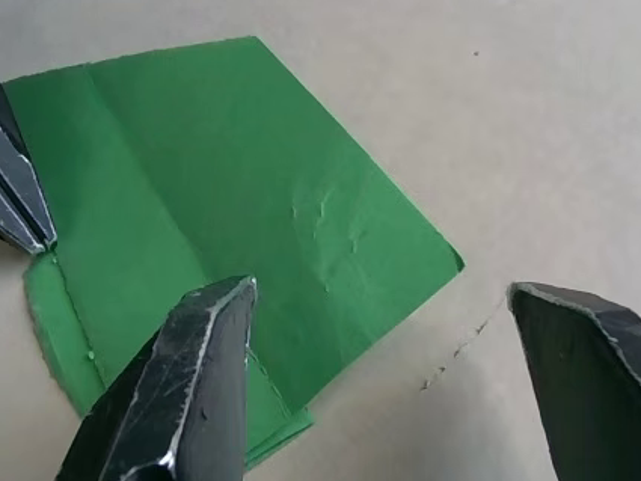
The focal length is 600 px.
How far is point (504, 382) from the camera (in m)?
0.119
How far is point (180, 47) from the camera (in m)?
0.192
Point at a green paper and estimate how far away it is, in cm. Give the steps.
Location: (193, 169)
Edges: (46, 358), (318, 106)
Apparent size = √((318 - 46)² + (358 - 106)²) = 371 px
Physical size ≈ 9.4 cm
Depth = focal length × physical size / apparent size = 600 × 9.4 / 371 = 15.2 cm
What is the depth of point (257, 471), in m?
0.112
